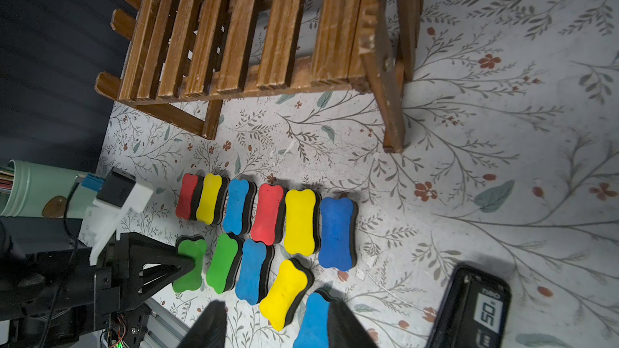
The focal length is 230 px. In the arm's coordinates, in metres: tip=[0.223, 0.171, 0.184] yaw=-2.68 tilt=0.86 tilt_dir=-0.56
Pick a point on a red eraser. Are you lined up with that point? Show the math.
Red eraser: pixel (269, 214)
Spot straight below the gripper: (367, 270)
Gap right in the picture ≈ -0.110 m
Gap up in the picture ≈ 0.058 m
Picture right, in the arm's axes = (cos(yaw), sin(yaw)) = (cos(-2.68), sin(-2.68)) = (-0.895, -0.445)
Picture up, in the arm's axes = (-sin(yaw), cos(yaw)) = (0.445, -0.895)
Move = gap right · picture right + gap up · picture up = -0.110 · (-0.895, -0.445) + 0.058 · (0.445, -0.895) = (0.124, -0.003) m
Goal = tip + move = (0.223, 0.171) + (0.124, -0.003) = (0.347, 0.168) m
Distance to move = √(0.124² + (-0.003)²) = 0.124 m
Lined up (within 0.02 m)? 0.124 ≥ 0.02, so no
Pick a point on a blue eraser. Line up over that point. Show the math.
Blue eraser: pixel (338, 211)
Spot straight below the gripper: (367, 270)
Gap right in the picture ≈ -0.021 m
Gap up in the picture ≈ 0.056 m
Picture right, in the arm's axes = (cos(yaw), sin(yaw)) = (cos(-2.68), sin(-2.68)) = (-0.895, -0.445)
Picture up, in the arm's axes = (-sin(yaw), cos(yaw)) = (0.445, -0.895)
Move = gap right · picture right + gap up · picture up = -0.021 · (-0.895, -0.445) + 0.056 · (0.445, -0.895) = (0.044, -0.041) m
Goal = tip + move = (0.223, 0.171) + (0.044, -0.041) = (0.267, 0.130) m
Distance to move = √(0.044² + (-0.041)²) = 0.060 m
Lined up before the move (within 0.02 m)? 0.060 ≥ 0.02, so no
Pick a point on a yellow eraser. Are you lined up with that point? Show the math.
Yellow eraser: pixel (294, 280)
Spot straight below the gripper: (367, 270)
Gap right in the picture ≈ -0.076 m
Gap up in the picture ≈ -0.013 m
Picture right, in the arm's axes = (cos(yaw), sin(yaw)) = (cos(-2.68), sin(-2.68)) = (-0.895, -0.445)
Picture up, in the arm's axes = (-sin(yaw), cos(yaw)) = (0.445, -0.895)
Move = gap right · picture right + gap up · picture up = -0.076 · (-0.895, -0.445) + (-0.013) · (0.445, -0.895) = (0.062, 0.045) m
Goal = tip + move = (0.223, 0.171) + (0.062, 0.045) = (0.285, 0.216) m
Distance to move = √(0.062² + 0.045²) = 0.077 m
Lined up (within 0.02 m)? 0.077 ≥ 0.02, so no
